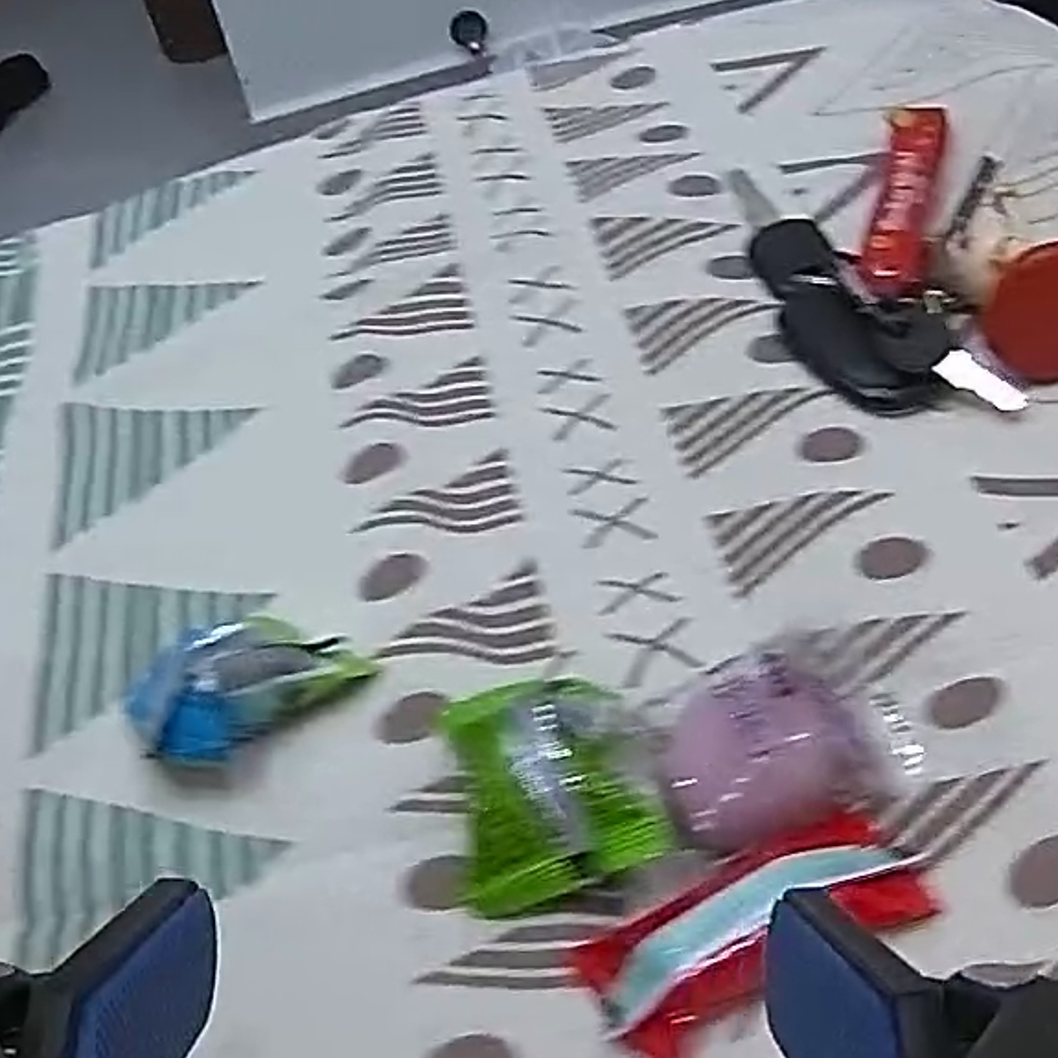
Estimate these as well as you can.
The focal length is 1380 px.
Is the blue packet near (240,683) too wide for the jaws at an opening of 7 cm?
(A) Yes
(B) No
(B) No

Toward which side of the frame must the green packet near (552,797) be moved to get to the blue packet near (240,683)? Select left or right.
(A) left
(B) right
(A) left

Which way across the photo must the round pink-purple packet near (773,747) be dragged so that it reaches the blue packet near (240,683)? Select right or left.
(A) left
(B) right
(A) left

